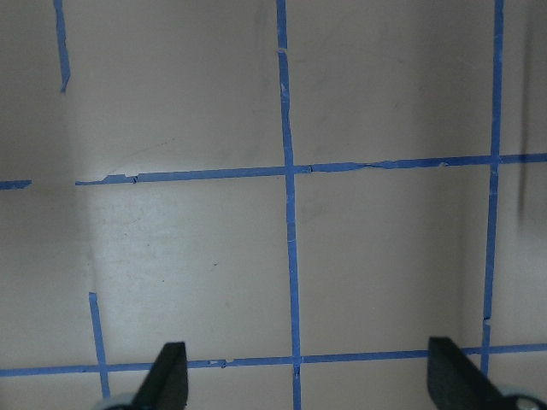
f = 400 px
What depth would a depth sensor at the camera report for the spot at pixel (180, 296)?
Looks like 48.4cm.
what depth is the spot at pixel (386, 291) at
Looks like 48.3cm.
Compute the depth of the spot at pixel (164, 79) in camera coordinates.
I'd estimate 44.1cm.
